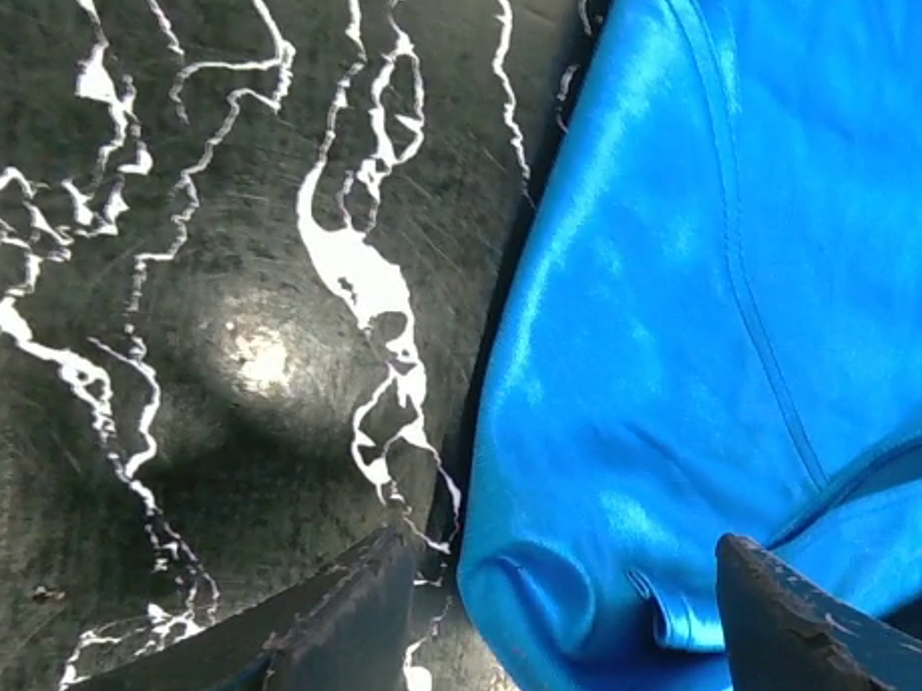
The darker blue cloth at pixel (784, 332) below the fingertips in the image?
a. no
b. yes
a

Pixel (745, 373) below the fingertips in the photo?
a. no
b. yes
a

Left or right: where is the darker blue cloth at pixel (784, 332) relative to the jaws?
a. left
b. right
b

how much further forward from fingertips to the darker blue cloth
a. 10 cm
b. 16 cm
a

